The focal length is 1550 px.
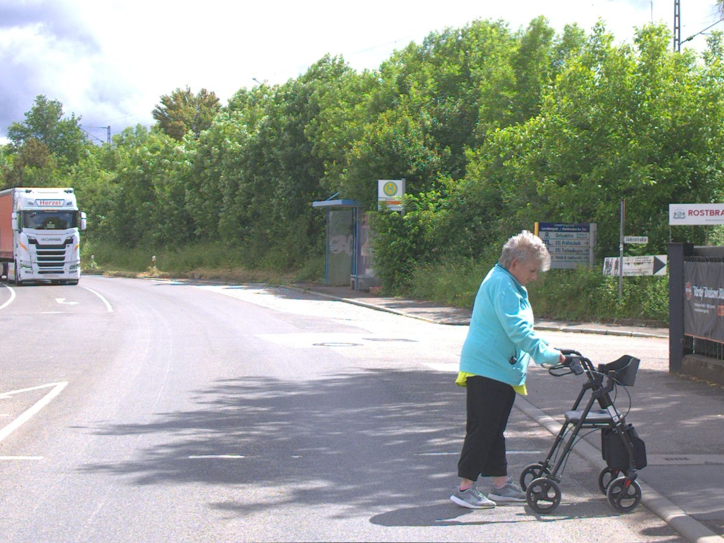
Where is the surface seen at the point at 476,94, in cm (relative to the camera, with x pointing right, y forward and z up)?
(355, 4796, 543)

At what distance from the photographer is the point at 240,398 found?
15078 millimetres

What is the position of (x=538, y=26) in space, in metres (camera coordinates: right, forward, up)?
(5.73, 50.41, 7.91)

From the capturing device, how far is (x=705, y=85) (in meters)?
35.9

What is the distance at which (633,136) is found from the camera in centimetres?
3825

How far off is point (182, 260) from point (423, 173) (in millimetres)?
32868

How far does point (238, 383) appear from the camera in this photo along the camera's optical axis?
54.8ft

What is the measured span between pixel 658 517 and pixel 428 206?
37.4 meters

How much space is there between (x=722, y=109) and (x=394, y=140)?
14055mm

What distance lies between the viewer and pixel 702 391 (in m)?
15.1

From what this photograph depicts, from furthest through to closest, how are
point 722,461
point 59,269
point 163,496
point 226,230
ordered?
point 226,230
point 59,269
point 722,461
point 163,496

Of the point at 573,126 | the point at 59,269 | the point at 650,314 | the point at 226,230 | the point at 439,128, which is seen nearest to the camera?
the point at 650,314

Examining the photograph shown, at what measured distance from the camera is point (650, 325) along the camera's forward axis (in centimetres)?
3296

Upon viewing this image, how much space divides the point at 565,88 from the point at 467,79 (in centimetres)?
679

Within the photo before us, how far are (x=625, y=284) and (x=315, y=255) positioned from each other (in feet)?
96.1

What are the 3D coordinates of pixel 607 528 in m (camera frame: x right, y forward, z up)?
(1.32, 8.31, -1.37)

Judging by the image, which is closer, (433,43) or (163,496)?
(163,496)

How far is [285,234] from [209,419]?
5378 centimetres

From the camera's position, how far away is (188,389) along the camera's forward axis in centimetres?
1615

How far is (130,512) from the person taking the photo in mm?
8761

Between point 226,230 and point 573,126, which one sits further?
point 226,230

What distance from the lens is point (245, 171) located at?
7331 centimetres

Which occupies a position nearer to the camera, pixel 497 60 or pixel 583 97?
pixel 583 97
